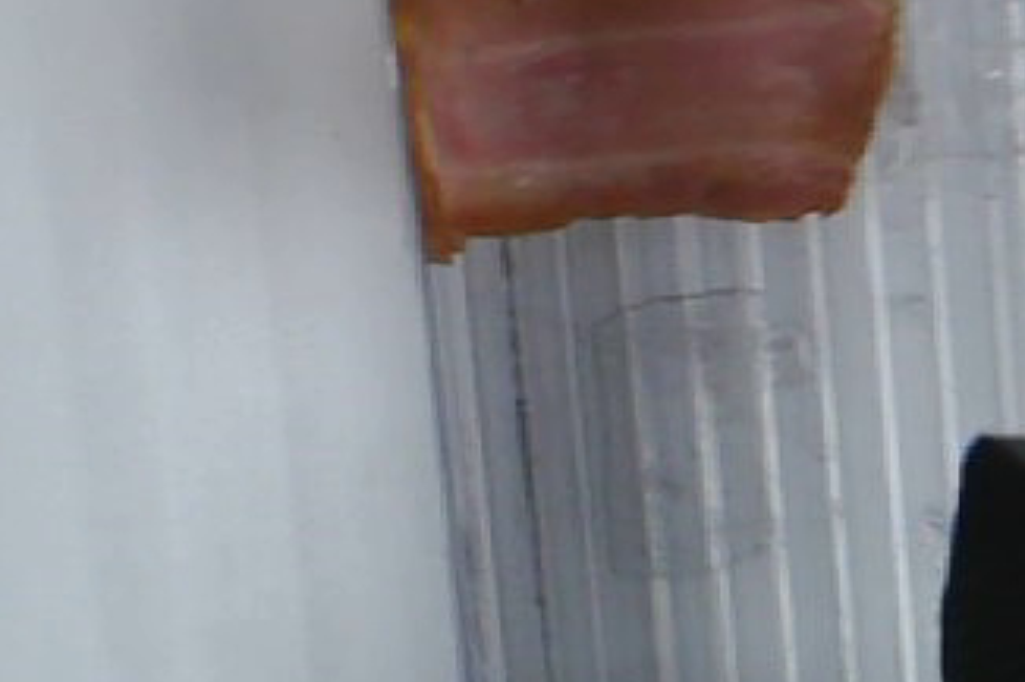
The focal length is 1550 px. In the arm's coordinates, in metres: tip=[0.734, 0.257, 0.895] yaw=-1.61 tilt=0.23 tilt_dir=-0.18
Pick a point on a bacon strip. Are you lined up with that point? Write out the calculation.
Bacon strip: at (702, 83)
Where the gripper would land: (387, 205)
Offset right in the picture ≈ 0.055 m
Offset up in the picture ≈ 0.023 m
Picture right, in the arm's axes = (cos(yaw), sin(yaw)) = (cos(-1.61), sin(-1.61)) = (-0.039, -0.999)
Picture up, in the arm's axes = (-sin(yaw), cos(yaw)) = (0.999, -0.039)
Move = offset right × picture right + offset up × picture up = 0.055 × (-0.039, -0.999) + 0.023 × (0.999, -0.039) = (0.021, -0.056) m
Goal = tip + move = (0.734, 0.257) + (0.021, -0.056) = (0.755, 0.201) m
Length of the move = √(0.021² + (-0.056)²) = 0.060 m
Lined up (within 0.02 m)? 0.060 ≥ 0.02, so no
